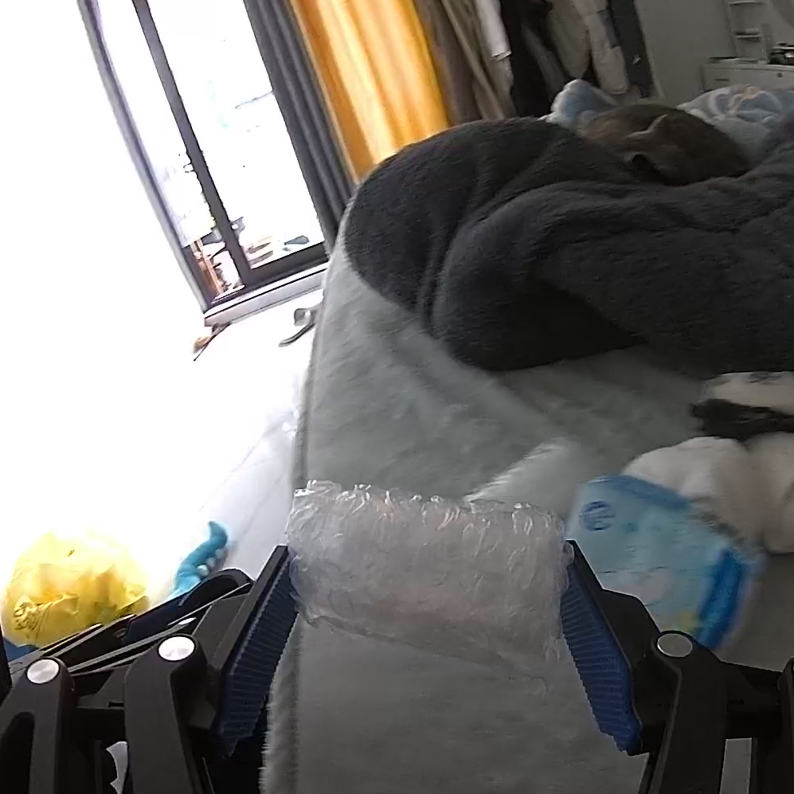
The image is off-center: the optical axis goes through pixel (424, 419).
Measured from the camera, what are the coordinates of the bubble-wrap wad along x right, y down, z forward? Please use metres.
0.004, 0.032, 0.099
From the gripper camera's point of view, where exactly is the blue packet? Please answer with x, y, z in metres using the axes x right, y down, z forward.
0.078, 0.042, 0.155
